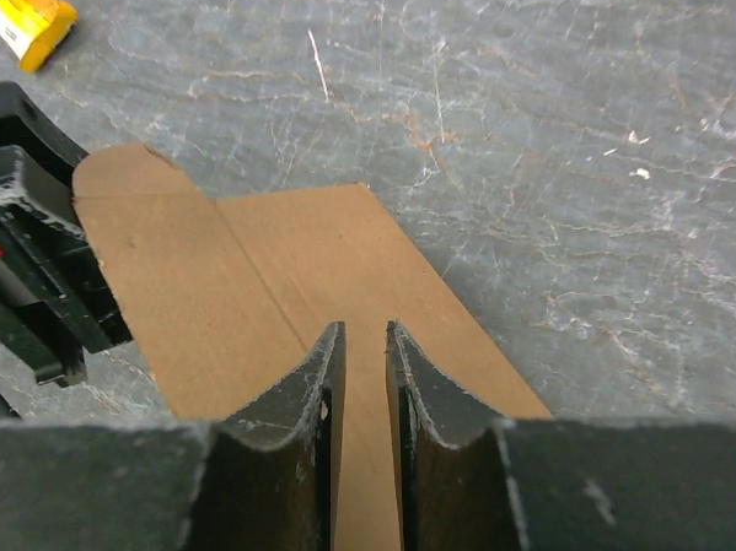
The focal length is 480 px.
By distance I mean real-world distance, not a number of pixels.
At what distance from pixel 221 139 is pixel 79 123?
125mm

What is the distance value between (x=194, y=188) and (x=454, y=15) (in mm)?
249

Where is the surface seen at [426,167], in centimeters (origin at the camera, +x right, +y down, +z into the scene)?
(3.8, -7.0, 31.1)

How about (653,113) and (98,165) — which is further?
(653,113)

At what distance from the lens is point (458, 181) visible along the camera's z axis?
305 mm

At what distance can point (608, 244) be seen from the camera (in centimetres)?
27.7

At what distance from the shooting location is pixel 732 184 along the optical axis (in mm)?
275

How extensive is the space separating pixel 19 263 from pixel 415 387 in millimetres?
139

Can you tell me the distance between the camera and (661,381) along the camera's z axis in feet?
0.822

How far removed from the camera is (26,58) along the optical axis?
1.261 feet

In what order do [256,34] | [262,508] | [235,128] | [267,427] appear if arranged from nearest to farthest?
1. [262,508]
2. [267,427]
3. [235,128]
4. [256,34]

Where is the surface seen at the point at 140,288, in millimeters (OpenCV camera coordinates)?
(-75, 4, 157)

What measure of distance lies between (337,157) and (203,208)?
14.8cm

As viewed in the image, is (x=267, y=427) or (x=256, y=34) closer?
(x=267, y=427)

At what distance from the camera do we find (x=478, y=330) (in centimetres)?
22.8

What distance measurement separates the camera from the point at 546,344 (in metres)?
0.266

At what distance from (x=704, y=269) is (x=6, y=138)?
1.078 feet

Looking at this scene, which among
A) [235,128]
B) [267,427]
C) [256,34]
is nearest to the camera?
[267,427]

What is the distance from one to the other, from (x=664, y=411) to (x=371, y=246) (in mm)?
175

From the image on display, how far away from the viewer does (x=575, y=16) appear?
32.7cm

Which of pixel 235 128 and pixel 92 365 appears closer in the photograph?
pixel 92 365

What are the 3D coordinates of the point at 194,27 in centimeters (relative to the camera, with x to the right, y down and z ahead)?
(-13.9, -19.9, 38.4)

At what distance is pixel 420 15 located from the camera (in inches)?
13.76
